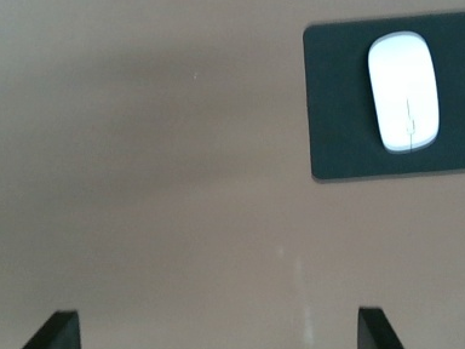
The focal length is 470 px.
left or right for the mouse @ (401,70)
Right
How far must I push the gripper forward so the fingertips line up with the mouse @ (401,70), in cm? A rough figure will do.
~28 cm
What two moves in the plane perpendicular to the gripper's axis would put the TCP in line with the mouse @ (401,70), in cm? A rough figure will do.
Right: 15 cm and up: 10 cm
